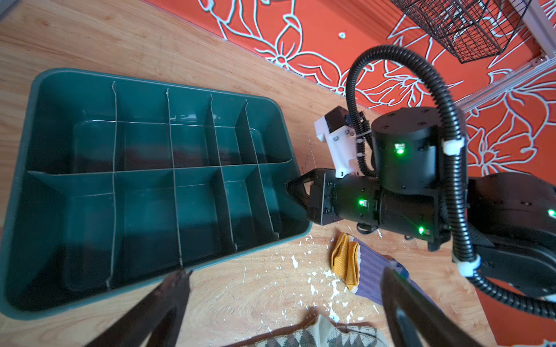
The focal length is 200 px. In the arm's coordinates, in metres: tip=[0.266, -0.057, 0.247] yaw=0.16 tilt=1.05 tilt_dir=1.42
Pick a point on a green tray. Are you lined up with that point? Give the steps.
Green tray: at (116, 210)
Spot straight below the gripper: (203, 283)
Gap right in the picture: about -0.119 m
Gap up in the picture: about 0.074 m
Picture right, in the arm's axes = (cos(yaw), sin(yaw)) = (cos(0.16), sin(0.16)) = (0.987, 0.159)
Picture up, in the arm's axes = (-sin(yaw), cos(yaw)) = (-0.159, 0.987)
Move = gap right * picture right + gap up * picture up = -0.119 * (0.987, 0.159) + 0.074 * (-0.159, 0.987) = (-0.129, 0.054) m
New position = tip + move = (0.266, -0.057) + (-0.129, 0.054) = (0.137, -0.003) m
Length of the move = sqrt((-0.129)^2 + 0.054^2) = 0.140 m
Lined up (within 0.02 m)? 0.140 >= 0.02, so no
